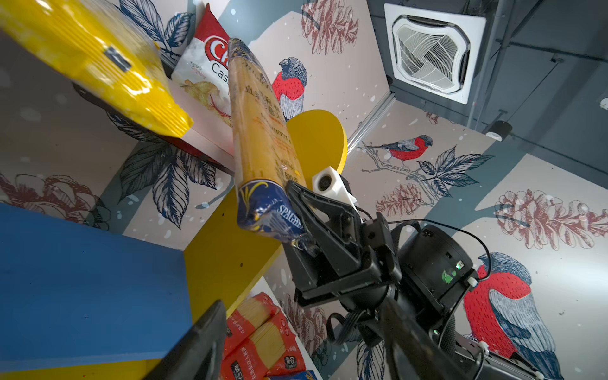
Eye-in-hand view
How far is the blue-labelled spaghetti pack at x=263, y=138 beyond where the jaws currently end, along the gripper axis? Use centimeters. approximately 11 cm
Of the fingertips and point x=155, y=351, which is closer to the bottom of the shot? point x=155, y=351
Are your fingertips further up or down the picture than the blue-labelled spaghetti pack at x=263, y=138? down
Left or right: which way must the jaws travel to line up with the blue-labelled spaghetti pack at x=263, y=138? left
